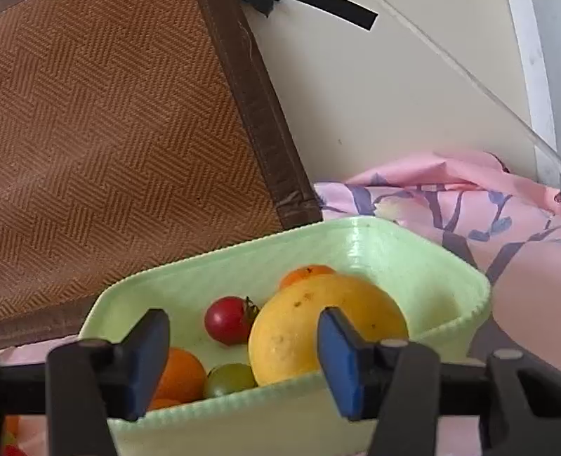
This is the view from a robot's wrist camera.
Can you tell how much farther the camera is from the red cherry tomato at 227,319 than from the yellow citrus at 289,337?
about 11.0cm
Estimate the extra distance from the camera to the surface at 335,95 compared with the surface at 321,453.
about 28.6cm
Give me the depth of the surface at 284,135.
about 45.2cm
How far away from the viewer does the surface at 84,310 sit?
about 40.4cm
